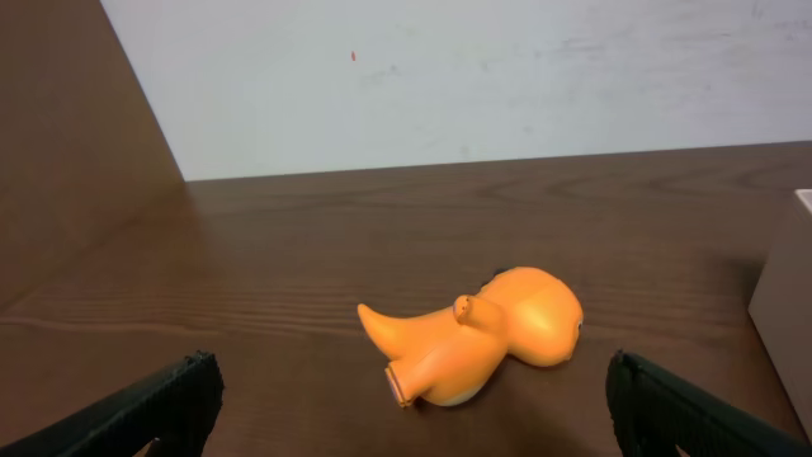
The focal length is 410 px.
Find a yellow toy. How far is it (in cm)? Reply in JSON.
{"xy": [447, 347], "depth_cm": 24.3}
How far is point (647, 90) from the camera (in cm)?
51.4
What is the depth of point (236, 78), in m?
0.592
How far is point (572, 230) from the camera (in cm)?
42.6
